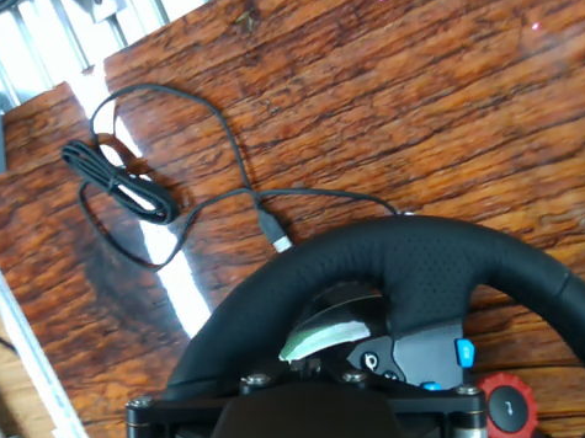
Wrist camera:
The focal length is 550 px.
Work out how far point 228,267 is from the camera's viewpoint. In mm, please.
Close to 459 millimeters.
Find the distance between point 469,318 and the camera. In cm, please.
Roughly 40 centimeters from the viewpoint.
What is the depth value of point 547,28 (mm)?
Roughly 329 millimeters.
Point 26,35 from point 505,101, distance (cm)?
approx 37 centimeters
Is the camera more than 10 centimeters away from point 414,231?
yep
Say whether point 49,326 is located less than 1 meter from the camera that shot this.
yep
